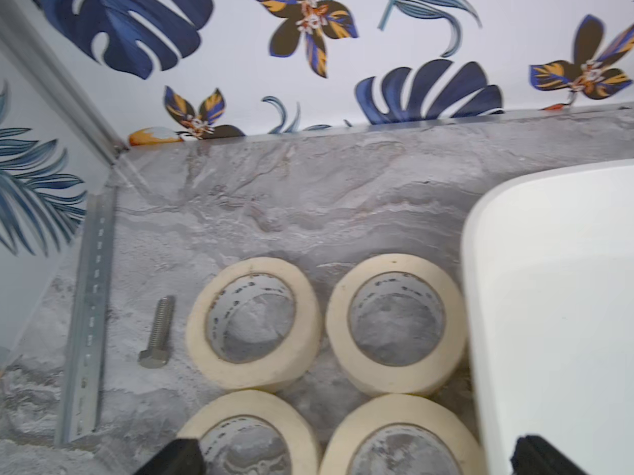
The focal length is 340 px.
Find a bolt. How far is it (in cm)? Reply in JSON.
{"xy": [156, 330], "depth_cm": 32.7}
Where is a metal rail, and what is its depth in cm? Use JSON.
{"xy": [91, 322], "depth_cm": 35.3}
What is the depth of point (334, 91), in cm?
47.4
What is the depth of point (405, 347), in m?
0.303
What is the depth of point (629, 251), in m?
0.321
